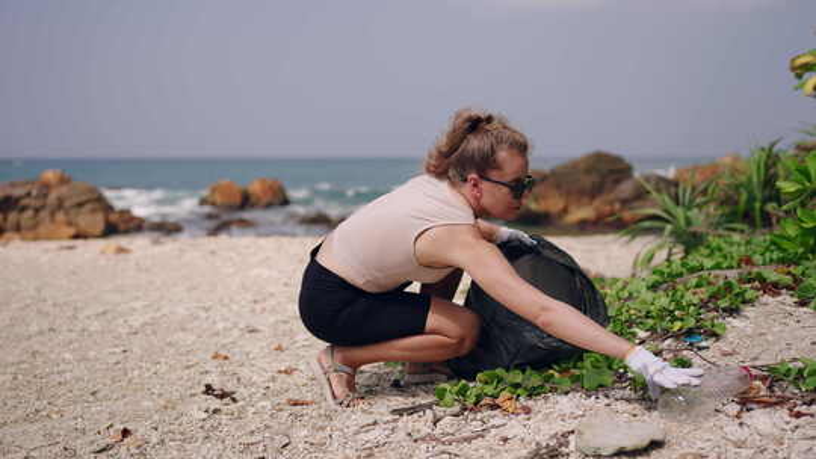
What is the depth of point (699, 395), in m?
2.60
